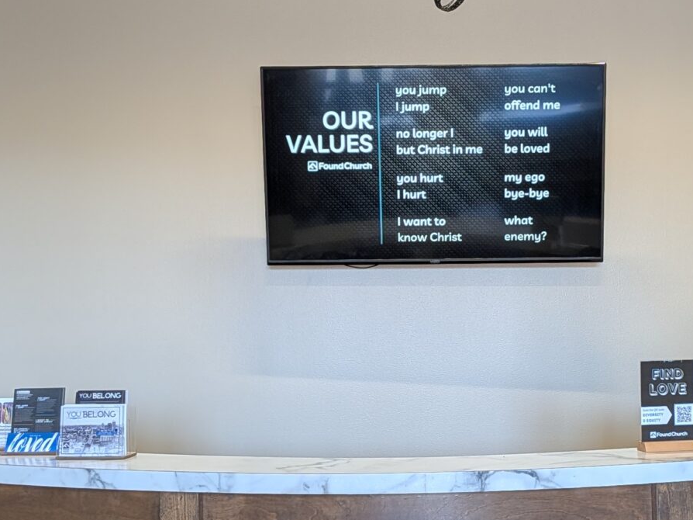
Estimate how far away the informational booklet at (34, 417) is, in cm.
309.6
